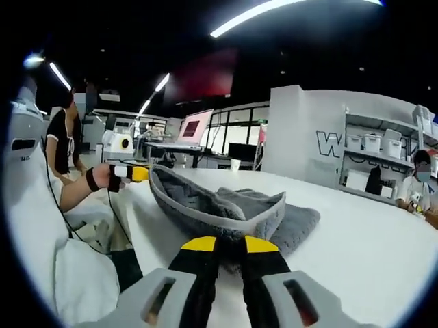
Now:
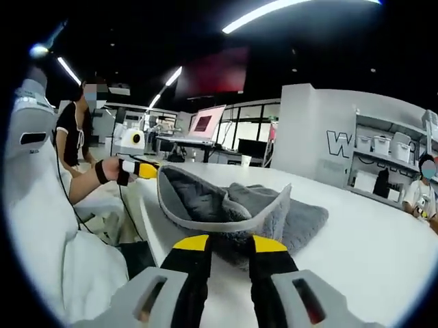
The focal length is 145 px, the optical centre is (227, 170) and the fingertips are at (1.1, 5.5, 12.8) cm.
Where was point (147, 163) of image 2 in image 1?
[139, 166]
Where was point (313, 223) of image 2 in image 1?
[303, 226]
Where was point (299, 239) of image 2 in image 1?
[287, 244]
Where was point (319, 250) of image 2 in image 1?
[311, 252]
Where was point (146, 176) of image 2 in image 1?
[138, 179]
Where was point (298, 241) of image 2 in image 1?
[285, 246]
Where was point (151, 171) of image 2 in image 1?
[143, 173]
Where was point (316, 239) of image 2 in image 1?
[307, 242]
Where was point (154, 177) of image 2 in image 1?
[146, 179]
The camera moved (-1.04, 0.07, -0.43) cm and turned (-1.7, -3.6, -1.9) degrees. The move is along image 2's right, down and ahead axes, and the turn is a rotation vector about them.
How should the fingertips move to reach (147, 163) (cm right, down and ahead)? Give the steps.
Match in image 1: (139, 166)
Lens distortion: too large to triangulate
Depth by eye: about 26.7 cm
Right of the camera: about -16.5 cm
Down from the camera: about -1.5 cm
From the fingertips = (right, down, depth) - fingertips = (-16.5, -1.5, 26.7) - (1.1, 5.5, 12.8) = (-17.6, -7.0, 13.9) cm
Is that point where the fingertips would close? no
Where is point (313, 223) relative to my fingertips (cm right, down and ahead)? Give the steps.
Match in image 1: (303, 226)
Lens distortion: too large to triangulate
Depth by eye: about 22.9 cm
Right of the camera: about 16.7 cm
Down from the camera: about 10.2 cm
From the fingertips = (right, down, depth) - fingertips = (16.7, 10.2, 22.9) - (1.1, 5.5, 12.8) = (15.6, 4.7, 10.1) cm
Is that point where the fingertips would close? no
